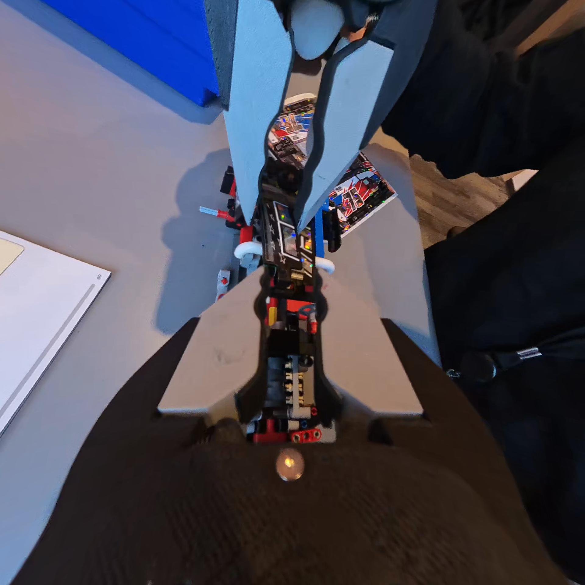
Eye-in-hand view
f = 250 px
The depth of the grey matte tabletop located at <95, 158> is 206 millimeters.
Looking through the camera, the blue plastic storage bin located at <142, 41> is about 234 millimeters away.
From the glittery sticker sheet located at <360, 196> to the grey matte tabletop located at <95, 158> it is 295 millimeters.
From the camera's viewpoint, the closer of the glittery sticker sheet located at <360, 196> and the spot at pixel <9, 369> is the spot at pixel <9, 369>.
Looking through the camera, the spot at pixel <442, 30> is about 232 millimeters away.
